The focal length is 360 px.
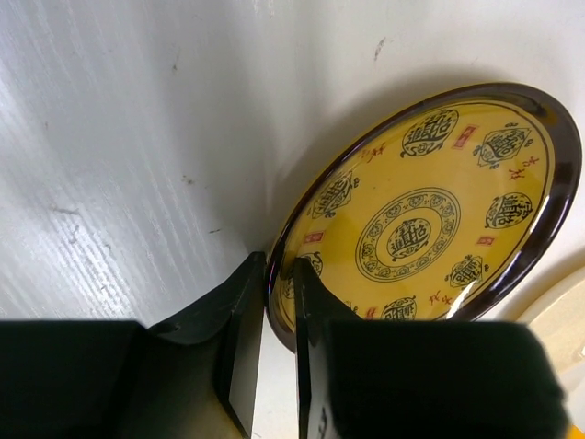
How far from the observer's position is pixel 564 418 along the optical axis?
30 mm

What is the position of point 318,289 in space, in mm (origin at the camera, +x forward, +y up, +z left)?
(103, -20, -7)

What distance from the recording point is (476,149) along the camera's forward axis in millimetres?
143

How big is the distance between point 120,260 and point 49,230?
2.5 cm

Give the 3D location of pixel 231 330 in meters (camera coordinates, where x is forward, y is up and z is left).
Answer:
(0.075, -0.023, 0.013)

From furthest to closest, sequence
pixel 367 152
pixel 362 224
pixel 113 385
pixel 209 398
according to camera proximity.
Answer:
1. pixel 362 224
2. pixel 367 152
3. pixel 209 398
4. pixel 113 385

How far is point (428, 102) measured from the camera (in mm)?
125

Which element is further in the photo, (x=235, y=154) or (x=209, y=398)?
(x=235, y=154)

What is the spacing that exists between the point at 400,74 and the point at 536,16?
0.054 m

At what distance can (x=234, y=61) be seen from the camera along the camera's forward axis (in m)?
0.105

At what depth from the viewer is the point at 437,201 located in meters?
0.154

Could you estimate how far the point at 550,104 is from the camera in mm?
138

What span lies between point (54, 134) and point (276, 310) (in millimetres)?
107

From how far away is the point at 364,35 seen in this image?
112 millimetres

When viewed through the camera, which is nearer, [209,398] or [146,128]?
[209,398]

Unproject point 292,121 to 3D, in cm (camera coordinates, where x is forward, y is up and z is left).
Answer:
(12.1, 3.3, 0.0)

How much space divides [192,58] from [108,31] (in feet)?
0.070

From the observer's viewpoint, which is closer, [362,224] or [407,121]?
[407,121]

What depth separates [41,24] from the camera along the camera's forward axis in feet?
0.284

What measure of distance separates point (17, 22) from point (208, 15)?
45 millimetres

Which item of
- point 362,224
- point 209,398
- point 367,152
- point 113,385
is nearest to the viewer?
point 113,385

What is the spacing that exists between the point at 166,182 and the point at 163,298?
2.11 inches

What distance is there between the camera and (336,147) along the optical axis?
5.16 inches
